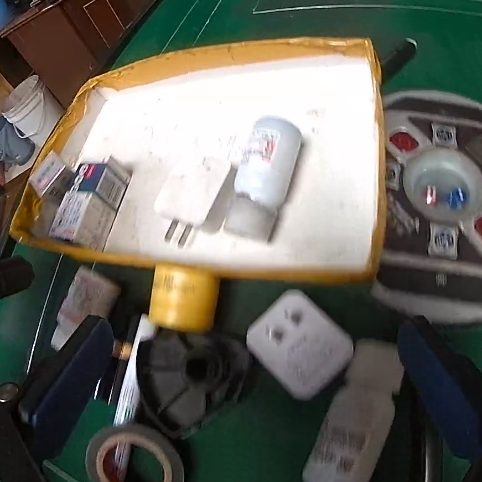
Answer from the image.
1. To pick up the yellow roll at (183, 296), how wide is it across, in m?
Approximately 0.037 metres
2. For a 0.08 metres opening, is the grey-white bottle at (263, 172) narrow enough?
Yes
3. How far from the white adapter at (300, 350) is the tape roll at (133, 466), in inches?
Approximately 5.5 inches
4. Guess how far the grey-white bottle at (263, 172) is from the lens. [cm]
Approximately 20.4 centimetres
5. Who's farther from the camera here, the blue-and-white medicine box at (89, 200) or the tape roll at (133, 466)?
The blue-and-white medicine box
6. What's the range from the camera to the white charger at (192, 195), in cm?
Approximately 22.2 centimetres
